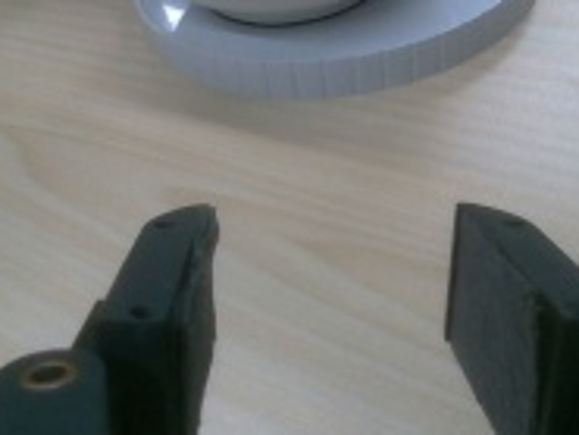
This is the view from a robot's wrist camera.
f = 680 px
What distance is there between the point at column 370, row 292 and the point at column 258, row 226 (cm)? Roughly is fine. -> Approximately 4 cm.
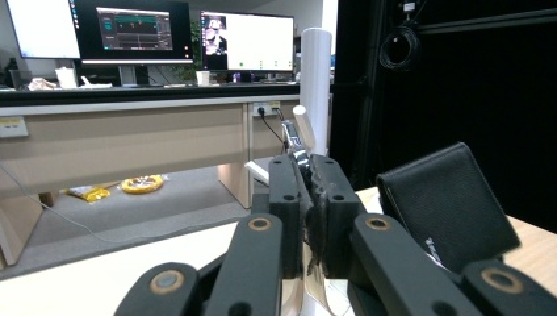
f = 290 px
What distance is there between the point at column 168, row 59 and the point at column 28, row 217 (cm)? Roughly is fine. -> Approximately 119 cm.
